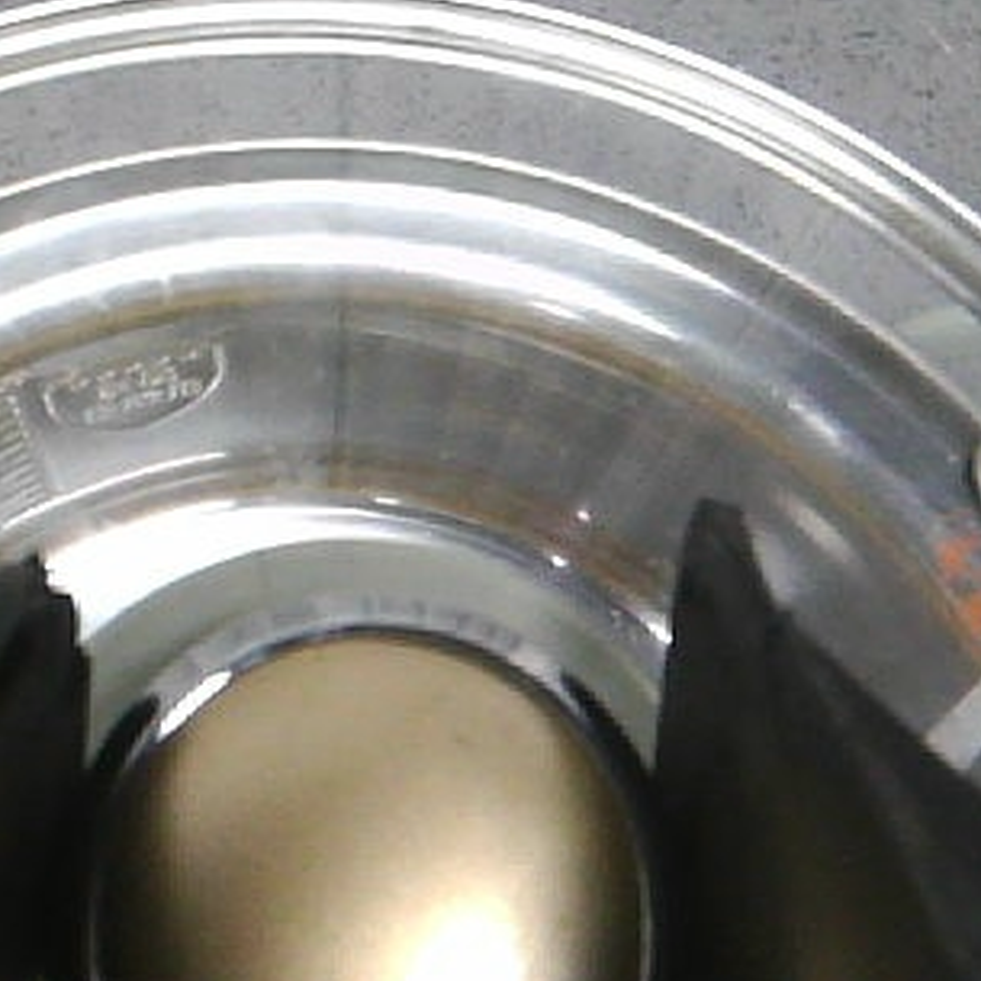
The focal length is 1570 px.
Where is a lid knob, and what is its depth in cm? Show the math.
Location: (368, 908)
Edges: (91, 907), (654, 907)
Size in pixels = 654 − 91 = 563 px
Physical size ≈ 3.7 cm
Distance = focal length × physical size / size in pixels = 1570 × 3.7 / 563 = 10.3 cm
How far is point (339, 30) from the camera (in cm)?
18.7
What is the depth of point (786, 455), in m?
0.180
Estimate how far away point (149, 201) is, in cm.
17.9
